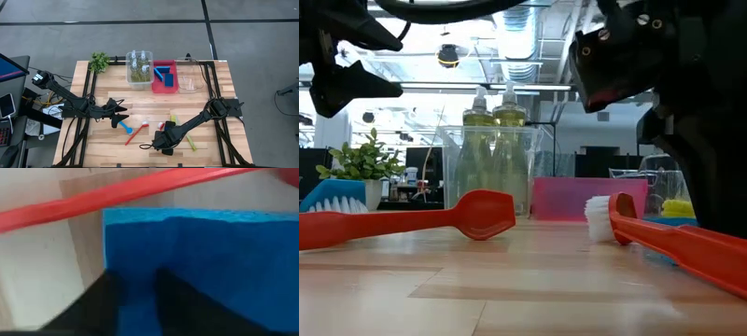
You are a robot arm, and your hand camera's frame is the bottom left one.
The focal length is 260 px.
What's the depth of the blue sponge at pixel (231, 276) in this frame in millimeters? No need to be exact. -> 110 millimetres
Between the blue sponge at pixel (231, 276) and the spot at (21, 240), how far is it in millimeters? No need to be exact. -> 86 millimetres
What distance separates the spot at (221, 184) from the camera in millimeters? No need to be exact. -> 100 millimetres
So how far is the spot at (187, 250) from the spot at (80, 169) in millimeters? No need to be exact. -> 51 millimetres
How far does the spot at (155, 294) lie from the point of view of this shot in millimeters? No need to be exact. -> 105 millimetres
